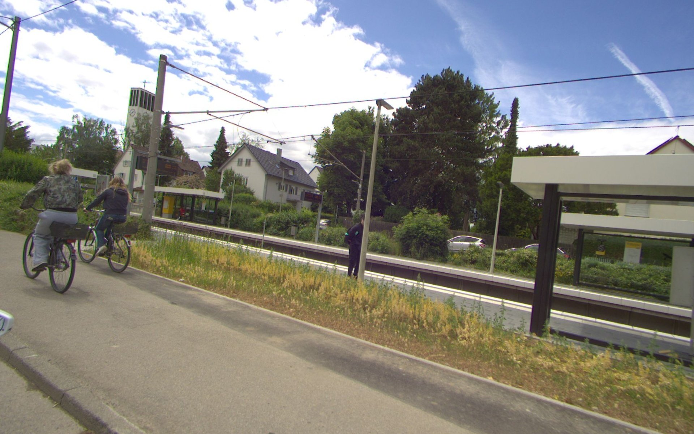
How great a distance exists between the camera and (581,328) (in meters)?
6.55

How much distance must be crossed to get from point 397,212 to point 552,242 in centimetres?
2736

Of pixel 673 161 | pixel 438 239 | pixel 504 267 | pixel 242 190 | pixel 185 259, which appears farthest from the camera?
pixel 242 190

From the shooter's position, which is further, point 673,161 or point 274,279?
point 274,279

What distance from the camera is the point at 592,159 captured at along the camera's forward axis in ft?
17.3

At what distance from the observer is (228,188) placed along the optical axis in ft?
156

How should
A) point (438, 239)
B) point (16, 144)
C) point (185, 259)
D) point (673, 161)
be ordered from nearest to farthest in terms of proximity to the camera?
1. point (673, 161)
2. point (185, 259)
3. point (438, 239)
4. point (16, 144)

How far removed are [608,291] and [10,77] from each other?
29105mm

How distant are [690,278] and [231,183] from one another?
51.0m

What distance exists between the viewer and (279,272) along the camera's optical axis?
7424mm

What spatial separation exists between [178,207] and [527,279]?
30122mm

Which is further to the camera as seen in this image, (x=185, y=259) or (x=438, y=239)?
(x=438, y=239)

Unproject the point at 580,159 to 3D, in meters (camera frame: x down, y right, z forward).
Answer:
(-0.98, 3.49, 5.37)

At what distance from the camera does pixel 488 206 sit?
2592cm

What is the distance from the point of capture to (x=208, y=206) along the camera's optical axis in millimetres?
31397

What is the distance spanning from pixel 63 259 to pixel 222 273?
244 cm

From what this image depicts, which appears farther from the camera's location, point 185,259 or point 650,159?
point 185,259

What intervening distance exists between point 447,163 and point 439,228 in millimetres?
13234

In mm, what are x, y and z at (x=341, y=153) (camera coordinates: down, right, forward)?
(-7154, -764, 36392)

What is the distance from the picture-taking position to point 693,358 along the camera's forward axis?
5021 mm

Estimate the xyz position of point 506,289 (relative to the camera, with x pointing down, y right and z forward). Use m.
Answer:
(2.55, 6.65, 14.97)

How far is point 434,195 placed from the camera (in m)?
34.3

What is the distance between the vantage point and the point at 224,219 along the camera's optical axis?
2975cm
